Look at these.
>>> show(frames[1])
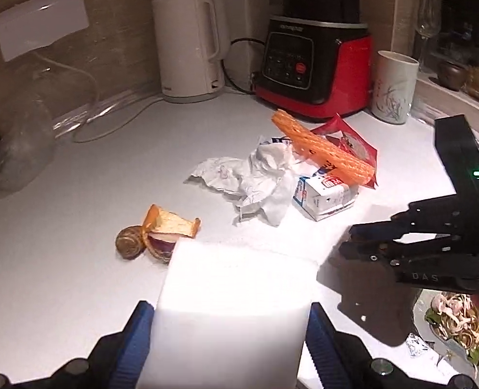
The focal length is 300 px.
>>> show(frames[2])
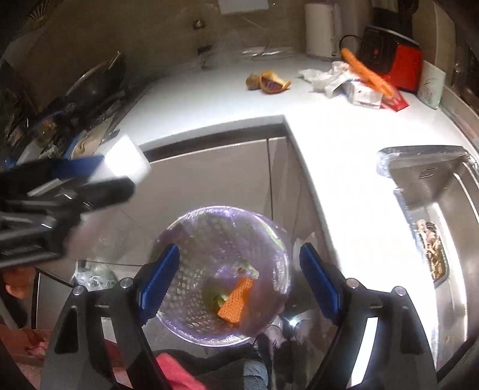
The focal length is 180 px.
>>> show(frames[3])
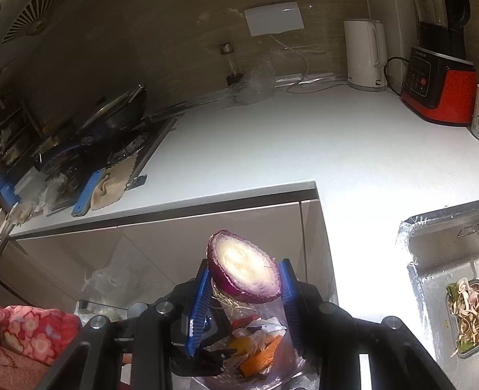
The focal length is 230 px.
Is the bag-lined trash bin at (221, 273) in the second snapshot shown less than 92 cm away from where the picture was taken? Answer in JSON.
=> {"result": true}
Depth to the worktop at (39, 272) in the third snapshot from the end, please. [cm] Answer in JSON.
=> {"result_cm": 29.3}
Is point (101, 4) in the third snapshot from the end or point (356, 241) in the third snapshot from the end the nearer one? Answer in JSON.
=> {"result": "point (356, 241) in the third snapshot from the end"}
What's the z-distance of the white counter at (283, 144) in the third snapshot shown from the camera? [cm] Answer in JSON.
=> {"result_cm": 46.4}
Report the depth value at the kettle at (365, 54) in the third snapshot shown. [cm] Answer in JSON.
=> {"result_cm": 52.7}
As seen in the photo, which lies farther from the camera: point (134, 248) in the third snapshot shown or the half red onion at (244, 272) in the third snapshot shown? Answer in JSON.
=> {"result": "point (134, 248) in the third snapshot shown"}
